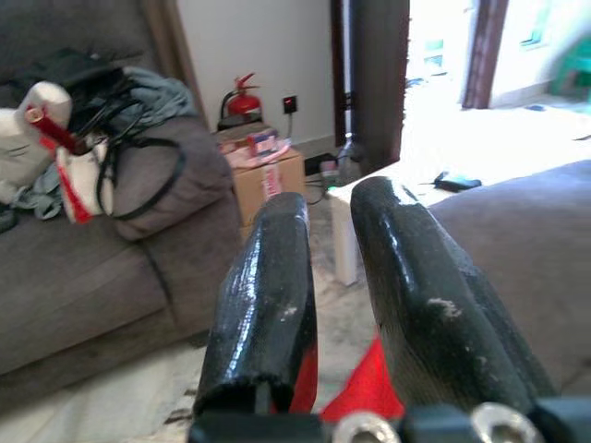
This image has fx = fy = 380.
The spot at x=440, y=168 is how far from the camera? roughly 1125 millimetres
I'd like to know the distance between the spot at x=563, y=257 and the pillow seen at x=368, y=387. roughly 308 millimetres
Estimate depth: the pillow seen at x=368, y=387. roughly 496 millimetres
Tell me the distance between the camera and the spot at x=370, y=224. roughly 80 millimetres
Where along the depth axis is the spot at x=560, y=377, counting from the camera? roughly 450 millimetres
Tell me the distance between the camera and the spot at x=405, y=55. roughly 1051 millimetres
